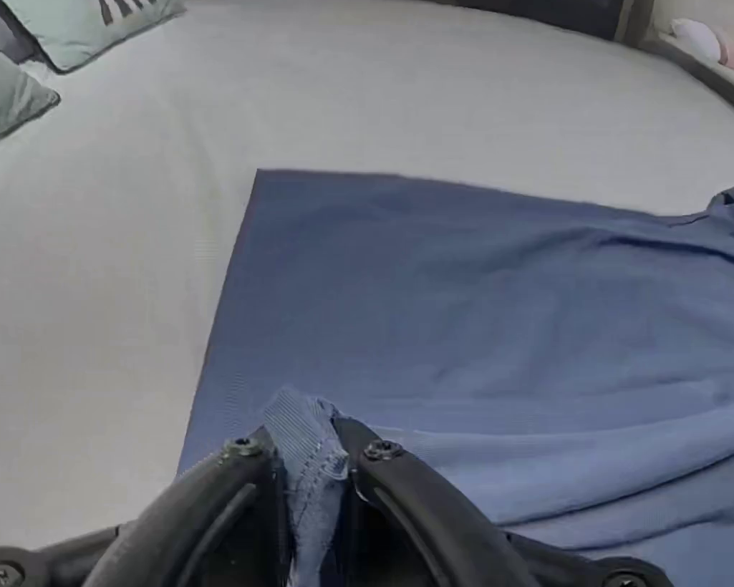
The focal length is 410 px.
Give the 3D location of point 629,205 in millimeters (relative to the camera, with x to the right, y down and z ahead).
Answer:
(229, -69, 304)

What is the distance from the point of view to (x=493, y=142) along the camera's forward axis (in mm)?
348

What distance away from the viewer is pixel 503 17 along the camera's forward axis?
871mm

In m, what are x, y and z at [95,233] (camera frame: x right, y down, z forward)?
(-0.181, -0.037, 0.229)

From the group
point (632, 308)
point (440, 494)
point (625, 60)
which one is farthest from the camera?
point (625, 60)

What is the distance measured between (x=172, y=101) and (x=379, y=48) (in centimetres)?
32.2

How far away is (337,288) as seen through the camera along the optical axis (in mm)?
216

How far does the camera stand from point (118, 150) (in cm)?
29.6

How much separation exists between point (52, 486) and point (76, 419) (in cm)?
3.4

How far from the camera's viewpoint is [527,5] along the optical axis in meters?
2.085

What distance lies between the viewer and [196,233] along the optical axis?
0.237 m

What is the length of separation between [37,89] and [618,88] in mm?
877

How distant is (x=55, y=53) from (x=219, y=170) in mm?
482

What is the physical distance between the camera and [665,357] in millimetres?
199

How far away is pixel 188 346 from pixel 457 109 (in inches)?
13.85

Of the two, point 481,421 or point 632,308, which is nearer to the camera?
point 481,421

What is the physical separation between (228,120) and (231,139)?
0.130 feet

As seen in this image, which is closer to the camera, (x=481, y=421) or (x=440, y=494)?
(x=440, y=494)

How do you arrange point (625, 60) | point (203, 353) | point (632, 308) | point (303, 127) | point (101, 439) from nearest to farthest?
point (101, 439)
point (203, 353)
point (632, 308)
point (303, 127)
point (625, 60)

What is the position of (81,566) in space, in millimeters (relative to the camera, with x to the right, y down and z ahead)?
(-51, 53, 52)

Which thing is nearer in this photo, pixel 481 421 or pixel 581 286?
pixel 481 421

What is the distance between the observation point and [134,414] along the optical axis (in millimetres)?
158

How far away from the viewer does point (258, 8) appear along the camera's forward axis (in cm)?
71.3
